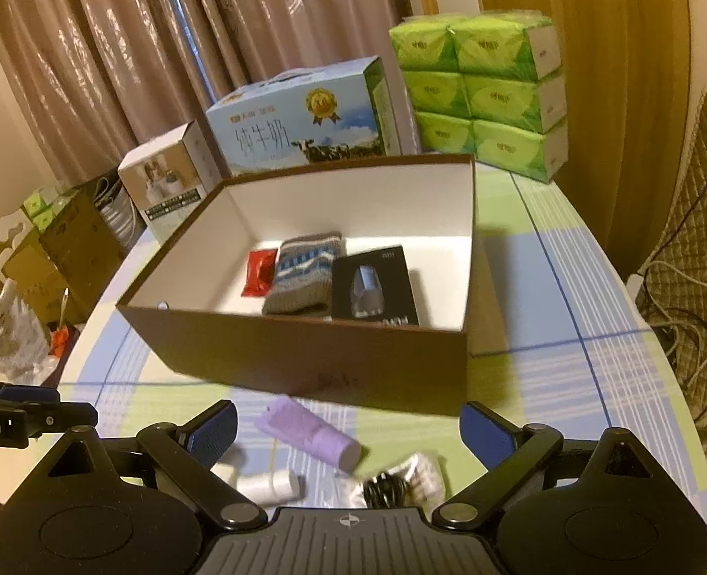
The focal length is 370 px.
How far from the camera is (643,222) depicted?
719 millimetres

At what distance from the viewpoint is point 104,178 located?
1.247 meters

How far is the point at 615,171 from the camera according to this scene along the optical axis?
2.114 ft

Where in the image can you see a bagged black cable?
[399,482]

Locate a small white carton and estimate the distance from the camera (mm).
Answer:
[169, 175], 549 mm

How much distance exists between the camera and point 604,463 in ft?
0.200

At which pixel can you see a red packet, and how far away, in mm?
(260, 272), 464 mm

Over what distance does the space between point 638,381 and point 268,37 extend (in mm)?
1483

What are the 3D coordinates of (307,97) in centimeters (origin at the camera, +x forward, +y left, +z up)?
(48.9, 6.6, 27.6)

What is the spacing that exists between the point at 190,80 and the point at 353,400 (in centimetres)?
141.1

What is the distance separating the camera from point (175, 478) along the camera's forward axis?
63 mm

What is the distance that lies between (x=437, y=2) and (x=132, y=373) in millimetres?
996

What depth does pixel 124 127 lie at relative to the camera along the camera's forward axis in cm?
129.5

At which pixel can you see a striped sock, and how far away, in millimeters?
(302, 275), 430 millimeters

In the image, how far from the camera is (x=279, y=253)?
49.0 centimetres

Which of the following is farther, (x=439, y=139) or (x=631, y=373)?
(x=439, y=139)

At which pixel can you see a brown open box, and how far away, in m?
[310, 360], 0.286 m

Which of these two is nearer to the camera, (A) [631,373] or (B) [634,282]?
(A) [631,373]

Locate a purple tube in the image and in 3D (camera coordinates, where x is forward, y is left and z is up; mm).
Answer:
(312, 434), at (286, 34, -119)

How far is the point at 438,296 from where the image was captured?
397 mm

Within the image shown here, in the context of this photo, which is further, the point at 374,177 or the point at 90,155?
the point at 90,155

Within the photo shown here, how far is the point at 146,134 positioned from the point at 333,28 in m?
0.892

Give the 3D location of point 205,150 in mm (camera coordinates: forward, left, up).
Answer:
(630, 274, 260)
